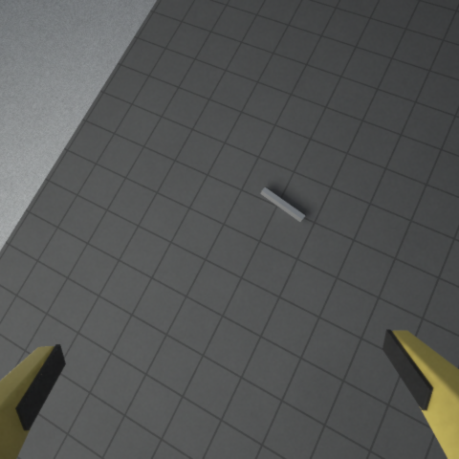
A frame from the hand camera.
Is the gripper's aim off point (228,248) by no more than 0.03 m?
no
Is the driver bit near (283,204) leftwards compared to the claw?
no
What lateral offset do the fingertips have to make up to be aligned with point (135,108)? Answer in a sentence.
Seen from the wrist camera, point (135,108) is offset from the fingertips by 3 in left.
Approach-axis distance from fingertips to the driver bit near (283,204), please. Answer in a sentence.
Only counting the approach direction, the driver bit near (283,204) is forward of the fingertip plane by 8 in.
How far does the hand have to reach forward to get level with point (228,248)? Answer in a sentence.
To be level with point (228,248), the gripper must still advance 7 in.
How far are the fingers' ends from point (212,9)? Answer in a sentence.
Point (212,9) is located 14 in from the end effector's fingertips.
